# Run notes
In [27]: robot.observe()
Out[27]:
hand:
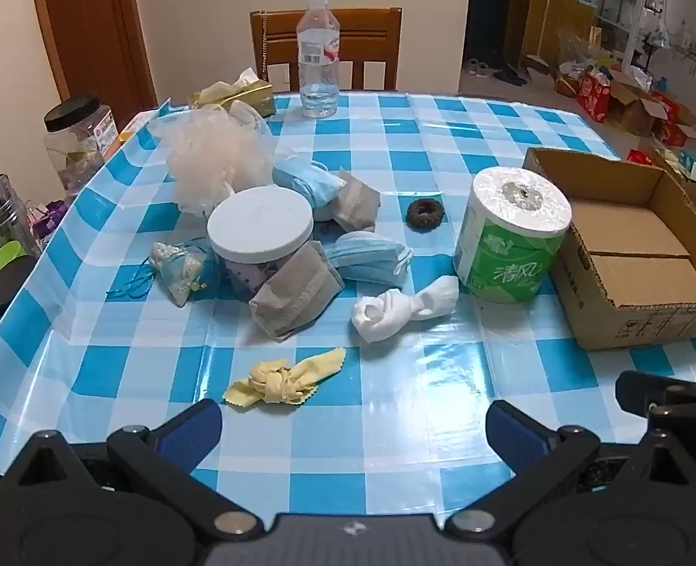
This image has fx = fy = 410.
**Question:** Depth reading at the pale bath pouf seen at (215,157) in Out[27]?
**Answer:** About 40.2 cm

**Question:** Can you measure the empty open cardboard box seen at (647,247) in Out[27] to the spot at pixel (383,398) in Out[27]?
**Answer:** About 40.8 cm

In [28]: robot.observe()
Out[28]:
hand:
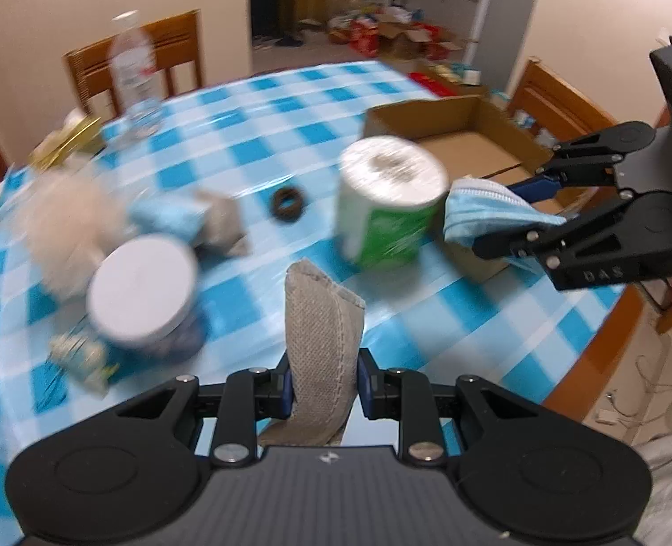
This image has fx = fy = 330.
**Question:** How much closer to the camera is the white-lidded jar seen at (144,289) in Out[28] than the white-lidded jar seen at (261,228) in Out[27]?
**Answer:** 12.5 cm

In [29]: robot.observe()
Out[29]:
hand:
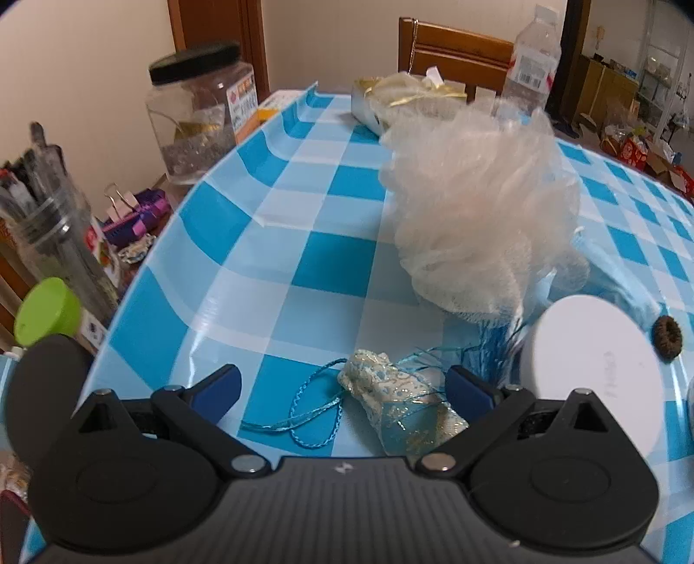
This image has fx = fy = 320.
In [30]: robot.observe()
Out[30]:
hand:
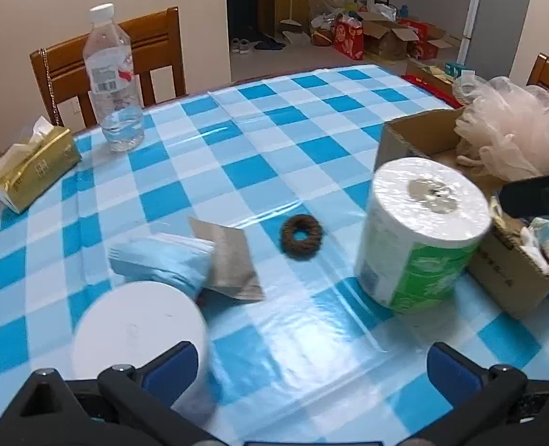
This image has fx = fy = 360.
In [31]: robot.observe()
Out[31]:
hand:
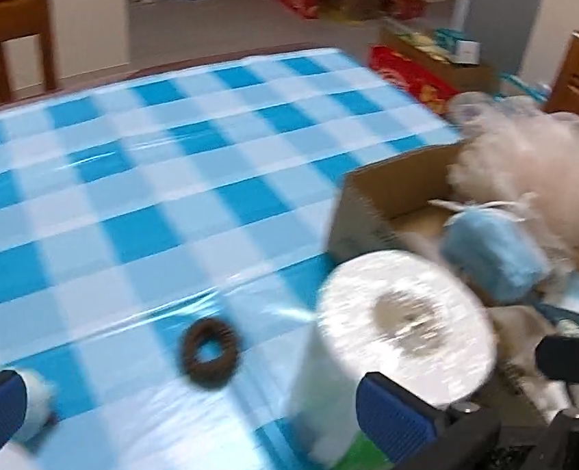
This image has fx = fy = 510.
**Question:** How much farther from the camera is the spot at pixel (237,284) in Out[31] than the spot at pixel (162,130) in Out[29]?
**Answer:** 14.0 cm

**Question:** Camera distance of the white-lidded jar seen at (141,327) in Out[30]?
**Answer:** About 21.6 cm

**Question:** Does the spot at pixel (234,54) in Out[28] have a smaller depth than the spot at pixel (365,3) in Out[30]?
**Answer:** Yes

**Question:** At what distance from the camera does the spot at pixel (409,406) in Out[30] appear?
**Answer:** About 23.4 cm

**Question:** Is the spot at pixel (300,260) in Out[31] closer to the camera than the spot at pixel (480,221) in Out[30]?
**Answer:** No

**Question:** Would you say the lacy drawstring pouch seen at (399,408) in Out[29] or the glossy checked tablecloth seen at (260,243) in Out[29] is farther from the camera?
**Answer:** The glossy checked tablecloth

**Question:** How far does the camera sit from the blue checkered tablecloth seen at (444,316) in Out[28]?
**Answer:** About 32.1 cm

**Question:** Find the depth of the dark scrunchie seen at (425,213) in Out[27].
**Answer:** About 48.0 cm

